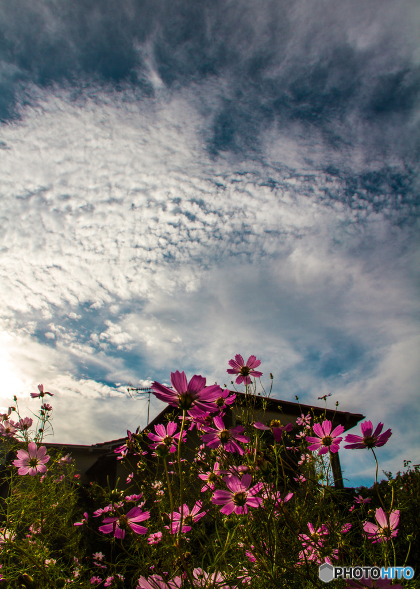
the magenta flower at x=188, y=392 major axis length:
7.9 cm.
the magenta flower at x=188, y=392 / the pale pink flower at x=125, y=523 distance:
19.9 cm.
